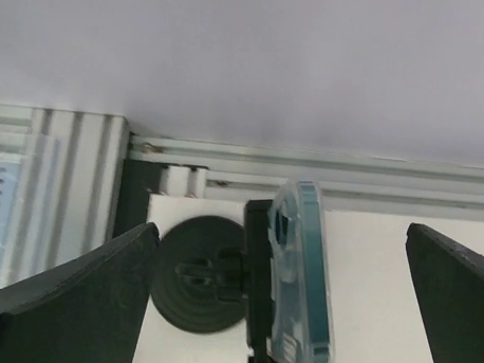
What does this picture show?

A close view between two dark gripper fingers of a black round part and an upright piece with a clear, shiny face, in front of pale metal-looking strips.

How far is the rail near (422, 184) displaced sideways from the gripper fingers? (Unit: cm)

Right: 16.0 centimetres.

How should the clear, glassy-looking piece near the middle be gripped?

Gently, by its narrow sides.

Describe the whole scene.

Two dark gripper fingers reach in from the left and right edges. Between them are a round black part and a narrow upright piece with a clear, bluish face, against a white surface. Behind them are long pale strips and a plain grey area across the top.

